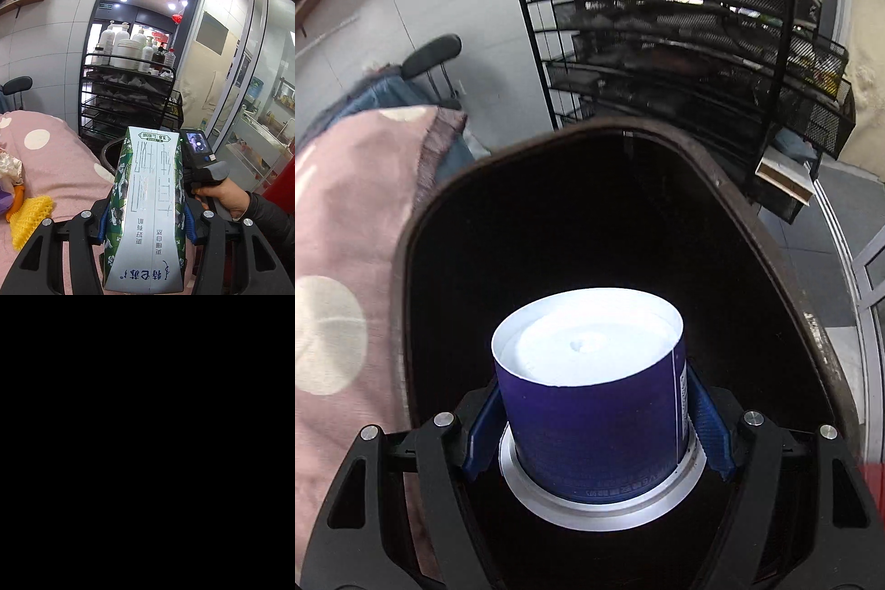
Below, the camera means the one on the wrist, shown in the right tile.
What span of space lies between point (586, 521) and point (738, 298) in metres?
0.138

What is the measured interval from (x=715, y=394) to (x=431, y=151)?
0.319m

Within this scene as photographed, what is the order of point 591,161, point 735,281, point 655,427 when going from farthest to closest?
point 591,161 > point 735,281 > point 655,427

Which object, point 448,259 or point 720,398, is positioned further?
point 448,259

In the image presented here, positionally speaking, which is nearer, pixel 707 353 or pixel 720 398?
pixel 720 398

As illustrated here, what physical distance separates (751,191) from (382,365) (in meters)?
0.468

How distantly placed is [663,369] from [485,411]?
0.186ft

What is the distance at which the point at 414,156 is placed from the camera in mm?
210

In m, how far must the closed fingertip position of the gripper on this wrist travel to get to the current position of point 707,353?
0.136

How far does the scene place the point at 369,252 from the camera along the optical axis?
143mm

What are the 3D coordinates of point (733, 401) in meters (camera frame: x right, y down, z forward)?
(0.047, 0.036, 0.080)

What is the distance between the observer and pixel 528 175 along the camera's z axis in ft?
0.629

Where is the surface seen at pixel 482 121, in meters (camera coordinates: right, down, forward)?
(-0.518, -0.821, 1.078)

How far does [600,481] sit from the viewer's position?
73 millimetres

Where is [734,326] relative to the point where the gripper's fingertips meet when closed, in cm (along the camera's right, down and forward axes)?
(8.7, -1.5, 3.2)

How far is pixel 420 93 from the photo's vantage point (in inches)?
31.56

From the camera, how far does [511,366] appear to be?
0.242 feet

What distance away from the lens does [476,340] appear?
0.212 metres

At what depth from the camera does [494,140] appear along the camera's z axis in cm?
119.0

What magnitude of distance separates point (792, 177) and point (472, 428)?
1.364ft

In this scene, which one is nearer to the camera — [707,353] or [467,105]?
[707,353]

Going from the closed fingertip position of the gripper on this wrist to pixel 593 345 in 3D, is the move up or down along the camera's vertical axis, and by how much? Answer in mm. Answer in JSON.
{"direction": "up", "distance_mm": 21}

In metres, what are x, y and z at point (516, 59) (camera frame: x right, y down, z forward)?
(-0.306, -0.941, 0.793)

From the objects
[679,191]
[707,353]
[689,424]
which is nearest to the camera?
[689,424]

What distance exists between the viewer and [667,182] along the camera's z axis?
179 millimetres

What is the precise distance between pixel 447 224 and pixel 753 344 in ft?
0.724

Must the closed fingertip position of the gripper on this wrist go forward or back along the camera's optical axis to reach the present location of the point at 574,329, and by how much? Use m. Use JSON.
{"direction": "back", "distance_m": 0.041}
